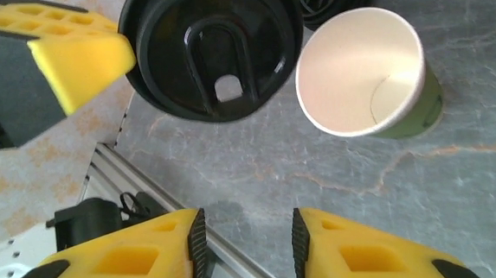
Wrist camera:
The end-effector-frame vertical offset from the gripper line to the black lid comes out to 32 millimeters up.
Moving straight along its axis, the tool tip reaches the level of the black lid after 82 millimeters.
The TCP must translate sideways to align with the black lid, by 15 millimeters left.
